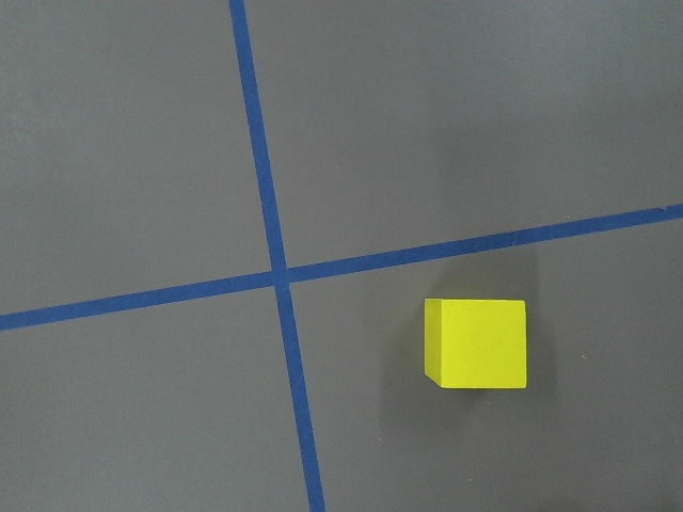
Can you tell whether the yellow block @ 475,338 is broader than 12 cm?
No.
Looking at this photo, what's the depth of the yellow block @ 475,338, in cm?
Approx. 28.4 cm.
